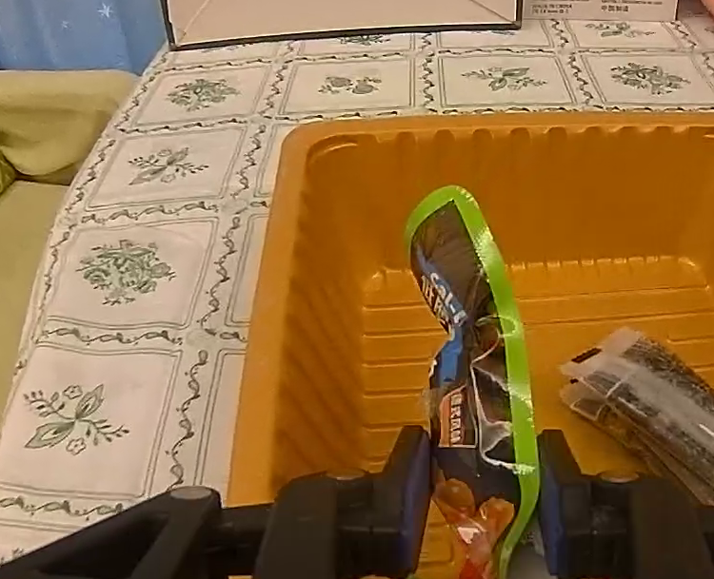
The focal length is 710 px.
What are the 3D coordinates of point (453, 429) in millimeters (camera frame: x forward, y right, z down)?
(142, 19, 29)

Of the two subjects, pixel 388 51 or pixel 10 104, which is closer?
pixel 388 51

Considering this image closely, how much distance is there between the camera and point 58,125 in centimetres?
98.2

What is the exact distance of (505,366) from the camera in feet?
0.44

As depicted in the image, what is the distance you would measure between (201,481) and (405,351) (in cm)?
9.7

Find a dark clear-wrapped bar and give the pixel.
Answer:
(672,409)

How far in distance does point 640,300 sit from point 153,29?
93.2 cm

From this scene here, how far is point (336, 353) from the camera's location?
0.26m

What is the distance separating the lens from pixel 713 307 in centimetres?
28.5

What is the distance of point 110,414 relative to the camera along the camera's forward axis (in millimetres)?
279

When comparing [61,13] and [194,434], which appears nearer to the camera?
[194,434]

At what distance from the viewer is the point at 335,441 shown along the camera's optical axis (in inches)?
9.19

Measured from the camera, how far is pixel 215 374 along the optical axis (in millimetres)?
289

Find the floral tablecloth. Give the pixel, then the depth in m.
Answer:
(125, 271), 0.340 m

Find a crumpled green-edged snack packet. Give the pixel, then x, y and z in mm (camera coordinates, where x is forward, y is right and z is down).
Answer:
(474, 337), at (144, 24, 10)

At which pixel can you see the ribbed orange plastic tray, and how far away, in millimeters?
(306, 280), 248 millimeters

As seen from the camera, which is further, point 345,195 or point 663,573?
point 345,195

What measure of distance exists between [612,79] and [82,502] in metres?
0.40

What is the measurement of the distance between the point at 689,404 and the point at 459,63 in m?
0.31

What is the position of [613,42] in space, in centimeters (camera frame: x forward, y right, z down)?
(47.6, 18.4, -18.4)

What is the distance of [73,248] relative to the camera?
13.92 inches
